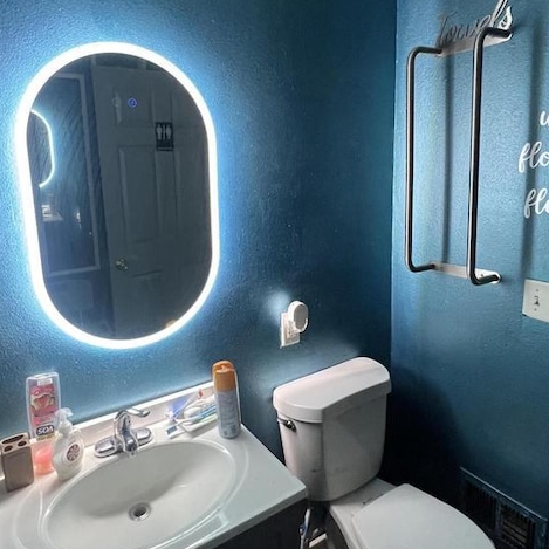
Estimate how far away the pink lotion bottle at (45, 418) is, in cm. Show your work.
Endpoints: (40, 373), (46, 475)
Physical span ≈ 24.3 cm
Span in the image = √((46 - 40)² + (475 - 373)²) = 102 px
Focal length ≈ 440 px
Depth = focal length · physical span / span in the image = 440 · 24.3 / 102 = 104.8 cm
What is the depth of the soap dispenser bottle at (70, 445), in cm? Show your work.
Endpoints: (70, 411), (61, 482)
Physical span ≈ 16.8 cm
Span in the image = √((70 - 61)² + (482 - 411)²) = 72 px
Depth = focal length · physical span / span in the image = 440 · 16.8 / 72 = 102.7 cm
